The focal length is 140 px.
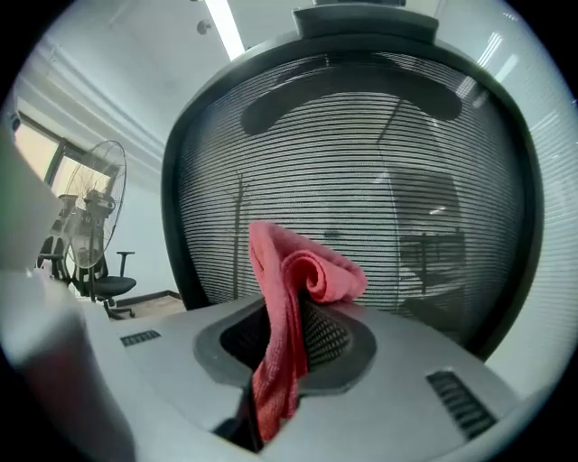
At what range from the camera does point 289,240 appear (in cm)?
10.1

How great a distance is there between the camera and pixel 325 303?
8.3cm

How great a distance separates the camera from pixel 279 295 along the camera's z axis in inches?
3.25

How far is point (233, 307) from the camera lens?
2.86 inches

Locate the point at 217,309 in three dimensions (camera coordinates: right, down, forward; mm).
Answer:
(-41, 47, 66)

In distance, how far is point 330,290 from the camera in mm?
79

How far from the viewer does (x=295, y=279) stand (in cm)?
9.1

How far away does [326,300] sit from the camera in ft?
0.264

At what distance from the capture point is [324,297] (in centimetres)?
8.0

